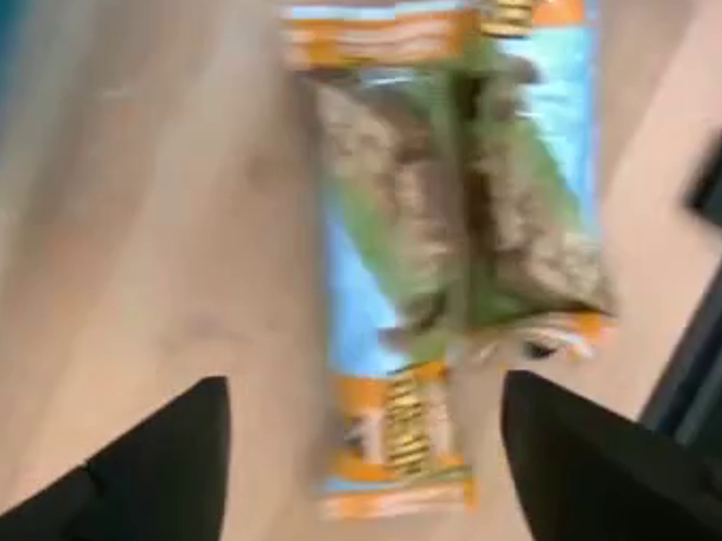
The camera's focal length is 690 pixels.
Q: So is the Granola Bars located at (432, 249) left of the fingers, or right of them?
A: right
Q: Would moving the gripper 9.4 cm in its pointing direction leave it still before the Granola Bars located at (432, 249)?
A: no
